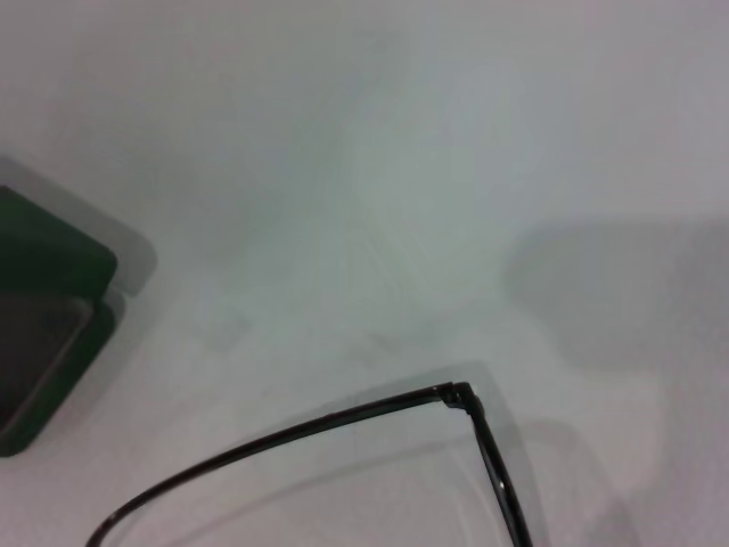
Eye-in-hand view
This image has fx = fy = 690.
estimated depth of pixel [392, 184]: 11.2 in
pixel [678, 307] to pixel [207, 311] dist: 6.9 in
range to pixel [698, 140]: 10.7 in
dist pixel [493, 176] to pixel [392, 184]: 1.6 in
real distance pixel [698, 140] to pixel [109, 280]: 9.3 in
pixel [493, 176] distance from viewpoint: 10.9 in
